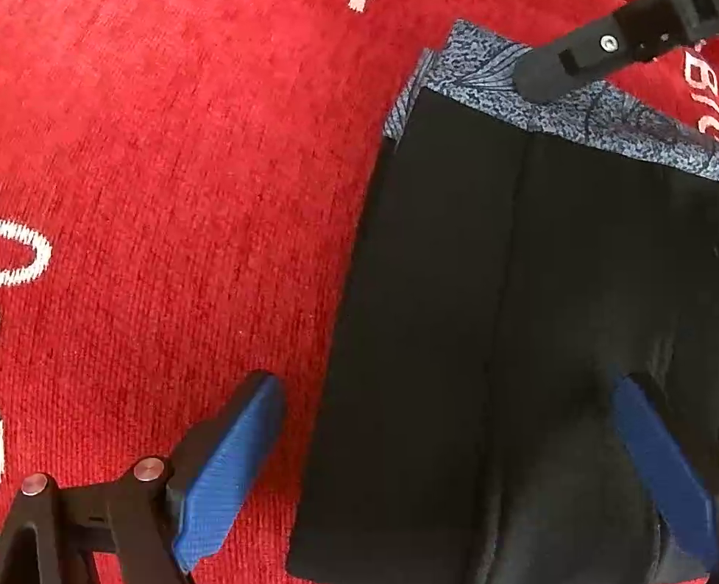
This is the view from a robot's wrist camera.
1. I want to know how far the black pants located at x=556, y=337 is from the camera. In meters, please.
0.117 m, roughly.
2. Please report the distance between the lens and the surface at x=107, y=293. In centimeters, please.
I'd say 11.3 cm.
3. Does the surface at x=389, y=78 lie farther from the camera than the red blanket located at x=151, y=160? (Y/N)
Y.
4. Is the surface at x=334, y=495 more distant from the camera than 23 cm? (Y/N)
N.
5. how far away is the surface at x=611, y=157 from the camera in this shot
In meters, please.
I'd estimate 0.135 m.
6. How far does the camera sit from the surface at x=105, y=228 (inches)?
It's 4.6 in away.
